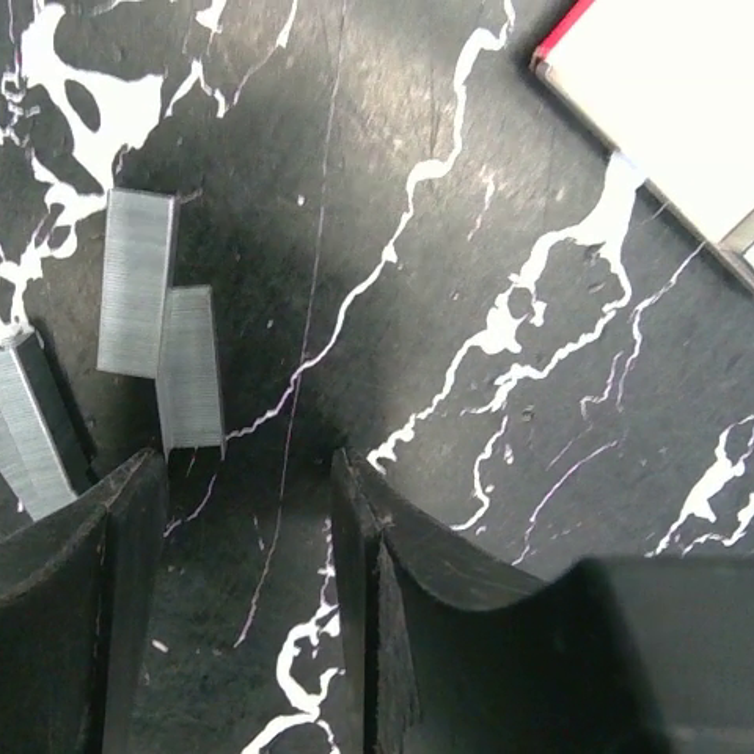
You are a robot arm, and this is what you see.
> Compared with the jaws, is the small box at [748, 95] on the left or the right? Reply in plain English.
The side of the gripper that the small box at [748, 95] is on is the right.
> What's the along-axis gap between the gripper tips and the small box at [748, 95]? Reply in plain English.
Moving straight along its axis, the tool tip reaches the level of the small box at [748, 95] after 1.5 inches.
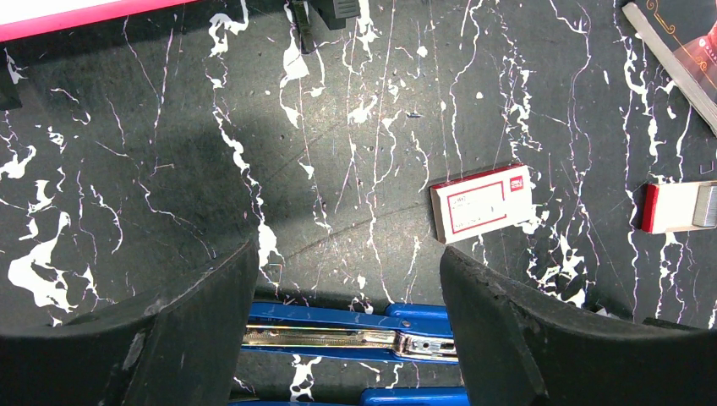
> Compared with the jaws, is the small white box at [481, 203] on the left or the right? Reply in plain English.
The side of the gripper that the small white box at [481, 203] is on is the right.
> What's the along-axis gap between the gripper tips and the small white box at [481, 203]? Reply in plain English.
Moving straight along its axis, the tool tip reaches the level of the small white box at [481, 203] after 3.0 inches.
